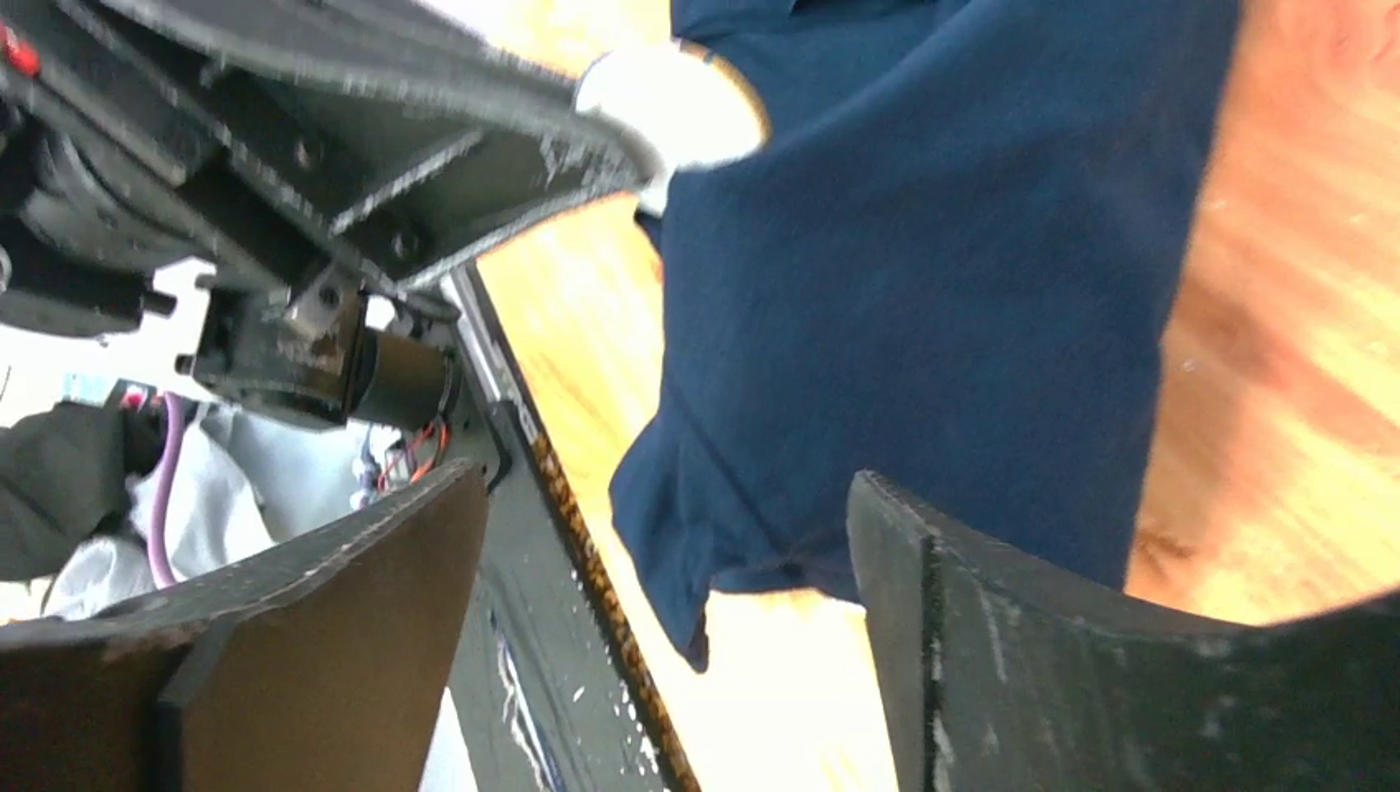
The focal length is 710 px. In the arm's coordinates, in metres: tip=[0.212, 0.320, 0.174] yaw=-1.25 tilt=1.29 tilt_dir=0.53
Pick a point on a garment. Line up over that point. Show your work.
Garment: pixel (925, 259)
Where the gripper would land: (737, 498)
Gap right in the image ≈ 0.048 m
Gap up in the image ≈ 0.053 m
Image right, in the arm's axes = (cos(yaw), sin(yaw)) = (cos(-1.25), sin(-1.25)) = (0.315, -0.949)
Image up, in the arm's axes = (-sin(yaw), cos(yaw)) = (0.949, 0.315)
Move = gap right × image right + gap up × image up = 0.048 × (0.315, -0.949) + 0.053 × (0.949, 0.315) = (0.065, -0.029) m
New position = tip + move = (0.212, 0.320) + (0.065, -0.029) = (0.277, 0.291) m
Length of the move = √(0.065² + (-0.029)²) = 0.071 m
Lined up before moving (within 0.02 m)? 0.071 ≥ 0.02, so no
